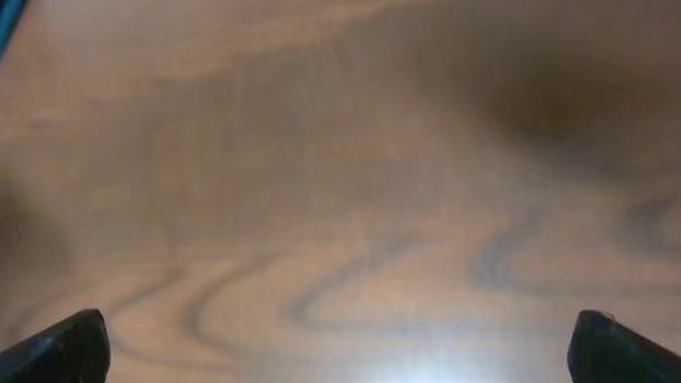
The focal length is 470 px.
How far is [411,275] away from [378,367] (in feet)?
0.22

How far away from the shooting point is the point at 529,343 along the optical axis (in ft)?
0.96

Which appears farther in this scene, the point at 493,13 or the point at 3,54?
the point at 3,54

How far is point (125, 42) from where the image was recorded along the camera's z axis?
473mm

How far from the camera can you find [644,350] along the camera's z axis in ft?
0.25

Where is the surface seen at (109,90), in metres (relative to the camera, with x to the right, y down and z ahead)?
(-0.235, -0.103, 0.469)

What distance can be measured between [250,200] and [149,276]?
116 millimetres

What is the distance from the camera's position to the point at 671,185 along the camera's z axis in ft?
0.92

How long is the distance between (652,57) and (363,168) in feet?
0.67

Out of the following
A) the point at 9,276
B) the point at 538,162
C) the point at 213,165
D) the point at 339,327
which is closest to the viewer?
the point at 538,162

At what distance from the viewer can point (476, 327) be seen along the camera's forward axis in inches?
12.06

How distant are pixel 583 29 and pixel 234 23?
0.29m

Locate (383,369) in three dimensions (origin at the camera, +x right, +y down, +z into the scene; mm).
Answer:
(29, 121, 323)

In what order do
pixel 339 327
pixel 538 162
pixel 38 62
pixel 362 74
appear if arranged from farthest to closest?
1. pixel 38 62
2. pixel 362 74
3. pixel 339 327
4. pixel 538 162

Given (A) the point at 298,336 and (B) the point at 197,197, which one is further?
(B) the point at 197,197

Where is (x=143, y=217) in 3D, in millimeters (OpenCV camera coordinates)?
(-177, 23, 421)

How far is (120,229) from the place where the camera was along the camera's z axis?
1.406 ft

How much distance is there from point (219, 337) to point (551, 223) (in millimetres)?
259

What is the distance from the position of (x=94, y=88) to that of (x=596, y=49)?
0.46 meters

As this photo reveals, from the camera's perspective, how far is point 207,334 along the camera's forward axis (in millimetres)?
376

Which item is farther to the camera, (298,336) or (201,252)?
(201,252)

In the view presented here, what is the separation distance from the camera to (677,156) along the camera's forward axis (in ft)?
0.93

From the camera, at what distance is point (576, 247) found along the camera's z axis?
29.4 centimetres
